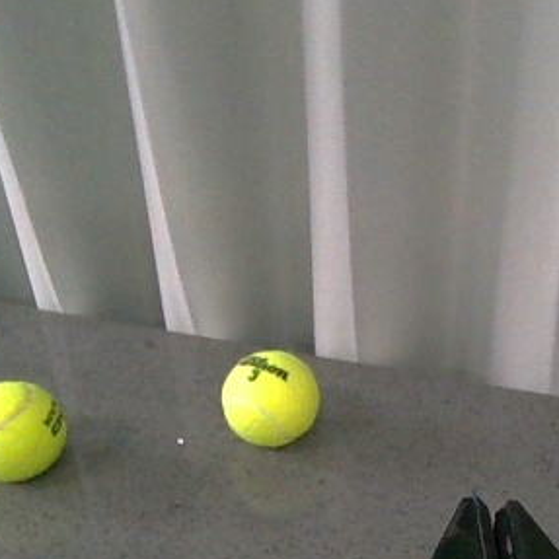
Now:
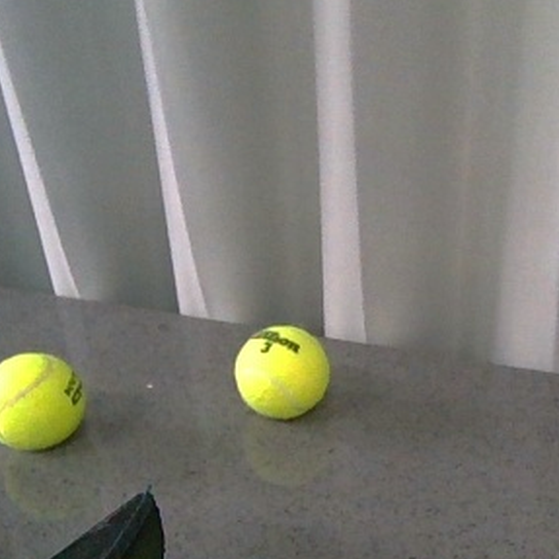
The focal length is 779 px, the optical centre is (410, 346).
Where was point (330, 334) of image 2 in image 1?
[320, 352]
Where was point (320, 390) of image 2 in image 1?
[309, 418]
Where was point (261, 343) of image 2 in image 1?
[249, 371]
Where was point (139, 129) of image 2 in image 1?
[121, 140]
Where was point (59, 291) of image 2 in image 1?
[41, 304]
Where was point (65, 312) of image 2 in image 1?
[47, 328]
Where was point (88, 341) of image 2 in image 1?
[71, 359]
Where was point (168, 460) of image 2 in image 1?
[152, 491]
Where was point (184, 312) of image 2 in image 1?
[170, 328]
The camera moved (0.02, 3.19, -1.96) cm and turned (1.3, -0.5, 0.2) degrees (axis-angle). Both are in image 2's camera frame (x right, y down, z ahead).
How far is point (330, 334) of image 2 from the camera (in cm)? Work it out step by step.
In image 1: (320, 352)
Lens distortion: small
Without the rotation = (320, 352) rotated by (-1.3, 0.5, -0.2) degrees = (327, 370)
Parallax in y = 370 − 334 = 36 px
Pixels from centre = 370 − 346 = 24 px
Depth = (focal length × move down − pixels from centre × move ahead) ÷ parallax = (779 × 3.19 − 24 × (-1.96)) ÷ 36 = (2485.01 − (-47.04)) ÷ 36 = 2532.05 ÷ 36 = 70.3 cm
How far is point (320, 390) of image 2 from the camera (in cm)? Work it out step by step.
In image 1: (309, 418)
Lens distortion: small
Without the rotation = (309, 418) rotated by (-1.3, 0.5, -0.2) degrees = (316, 436)
Parallax in y = 436 − 390 = 46 px
Pixels from centre = 436 − 346 = 90 px
Depth = (focal length × move down − pixels from centre × move ahead) ÷ parallax = (779 × 3.19 − 90 × (-1.96)) ÷ 46 = (2485.01 − (-176.4)) ÷ 46 = 2661.41 ÷ 46 = 57.9 cm
